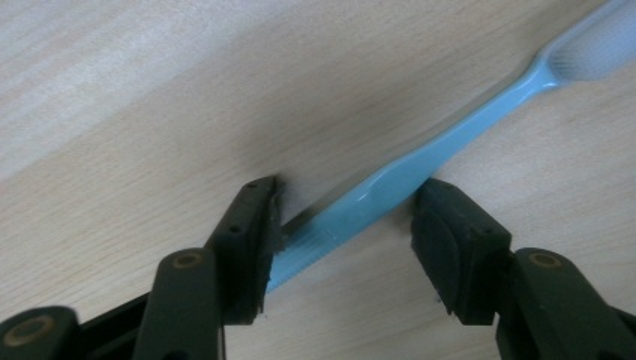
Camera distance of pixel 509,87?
Around 9.7 cm.

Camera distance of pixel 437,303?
Around 13.1 cm.

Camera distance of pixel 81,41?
Around 9.6 cm.

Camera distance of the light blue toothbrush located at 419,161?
Around 10.5 cm.

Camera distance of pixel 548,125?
Around 10.3 cm.

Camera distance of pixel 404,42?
Around 9.5 cm.

